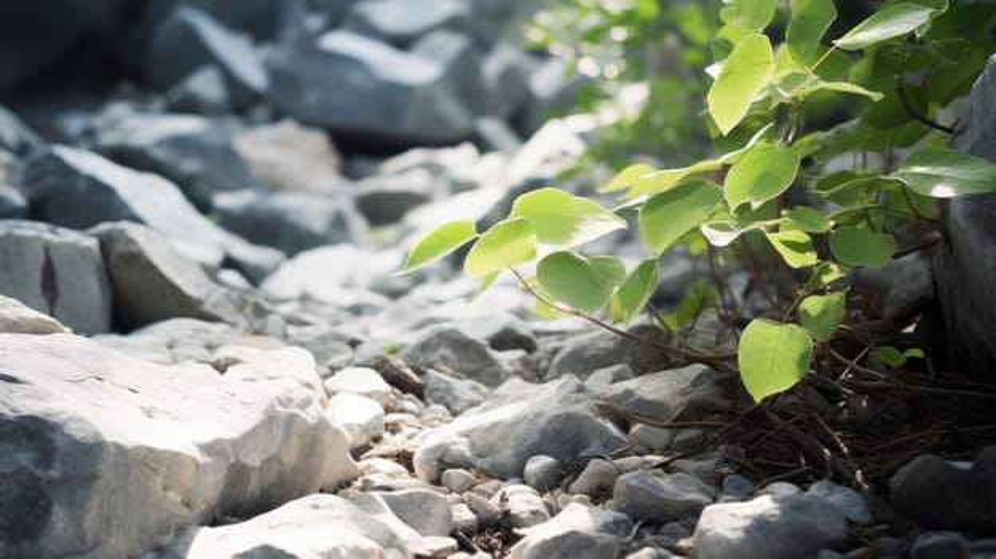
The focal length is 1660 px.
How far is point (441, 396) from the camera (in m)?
1.218
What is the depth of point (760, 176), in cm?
94.3
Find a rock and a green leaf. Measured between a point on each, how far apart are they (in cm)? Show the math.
Rock: pixel (134, 200), depth ≈ 163.0 cm
Green leaf: pixel (564, 218), depth ≈ 97.3 cm
Offset across the image ≈ 39.8 cm
Depth offset = 163.0 − 97.3 = 65.7 cm
Straight-line distance = √(offset across the image² + depth offset²) = √(39.8² + 65.7²) = 76.8 cm
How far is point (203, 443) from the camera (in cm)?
94.7
